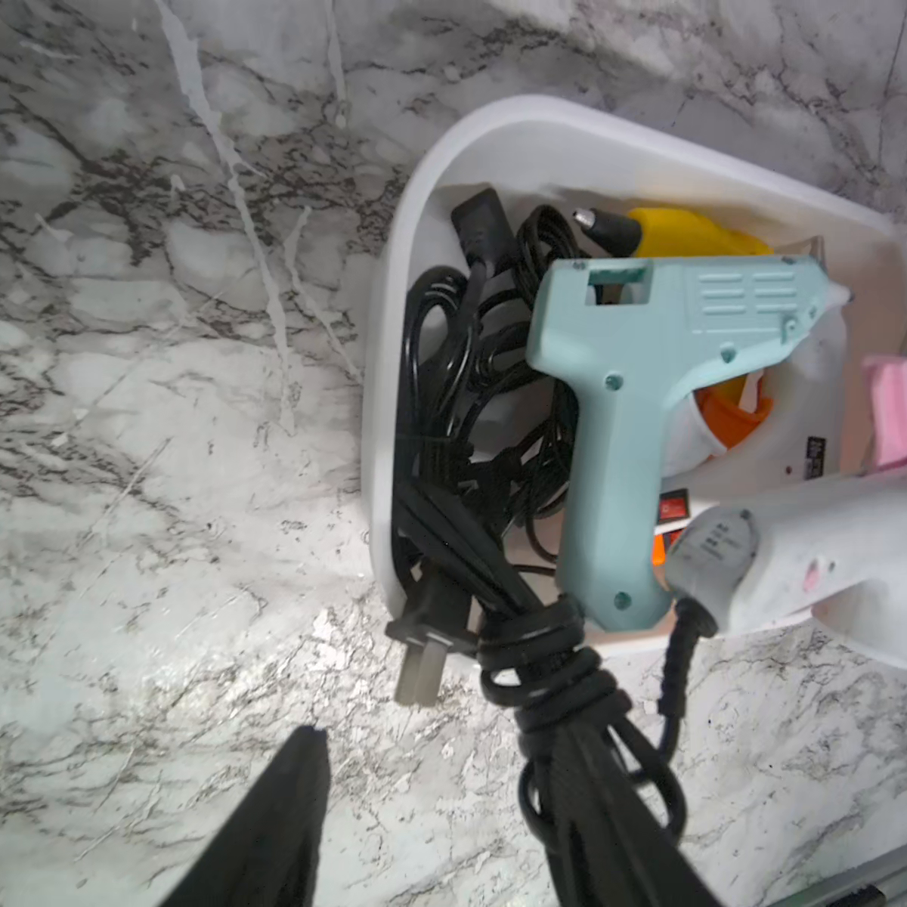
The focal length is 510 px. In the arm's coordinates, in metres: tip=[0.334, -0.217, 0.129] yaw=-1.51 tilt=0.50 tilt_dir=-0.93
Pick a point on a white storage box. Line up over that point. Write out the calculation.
White storage box: at (546, 149)
Going straight down, the gripper lands at: (310, 540)
Gap right in the picture ≈ 0.068 m
Gap up in the picture ≈ 0.125 m
Picture right, in the arm's axes = (cos(yaw), sin(yaw)) = (cos(-1.51), sin(-1.51)) = (0.061, -0.998)
Picture up, in the arm's axes = (-sin(yaw), cos(yaw)) = (0.998, 0.061)
Move = gap right × picture right + gap up × picture up = 0.068 × (0.061, -0.998) + 0.125 × (0.998, 0.061) = (0.129, -0.060) m
Goal = tip + move = (0.334, -0.217) + (0.129, -0.060) = (0.463, -0.277) m
Length of the move = √(0.129² + (-0.060)²) = 0.142 m
Lined up already (within 0.02 m)? 0.142 ≥ 0.02, so no
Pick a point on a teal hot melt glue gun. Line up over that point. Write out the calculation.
Teal hot melt glue gun: at (707, 319)
Going straight down, the gripper lands at: (310, 540)
Gap right in the picture ≈ 0.111 m
Gap up in the picture ≈ 0.077 m
Picture right, in the arm's axes = (cos(yaw), sin(yaw)) = (cos(-1.51), sin(-1.51)) = (0.061, -0.998)
Picture up, in the arm's axes = (-sin(yaw), cos(yaw)) = (0.998, 0.061)
Move = gap right × picture right + gap up × picture up = 0.111 × (0.061, -0.998) + 0.077 × (0.998, 0.061) = (0.084, -0.106) m
Goal = tip + move = (0.334, -0.217) + (0.084, -0.106) = (0.418, -0.323) m
Length of the move = √(0.084² + (-0.106)²) = 0.135 m
Lined up already (within 0.02 m)? 0.135 ≥ 0.02, so no
